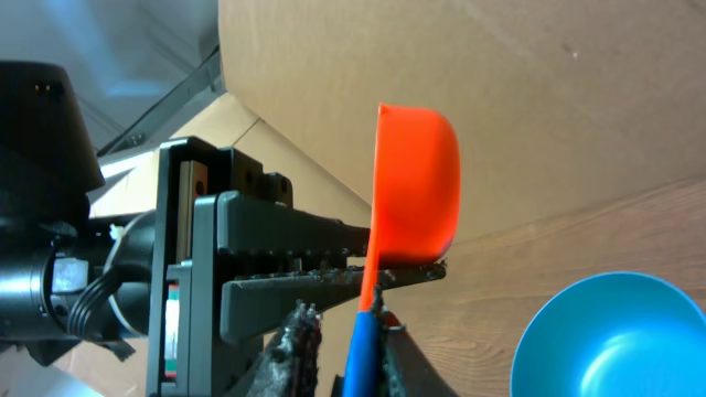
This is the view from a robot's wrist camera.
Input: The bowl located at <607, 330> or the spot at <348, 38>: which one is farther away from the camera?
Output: spot at <348, 38>
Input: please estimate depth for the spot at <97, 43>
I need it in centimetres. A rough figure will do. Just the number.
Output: 205
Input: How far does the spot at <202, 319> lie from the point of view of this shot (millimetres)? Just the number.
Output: 114
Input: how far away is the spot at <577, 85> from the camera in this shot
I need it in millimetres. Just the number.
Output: 426
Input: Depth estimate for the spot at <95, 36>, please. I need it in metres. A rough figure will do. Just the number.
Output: 2.02
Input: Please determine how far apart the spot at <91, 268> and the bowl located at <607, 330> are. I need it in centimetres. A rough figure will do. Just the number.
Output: 41
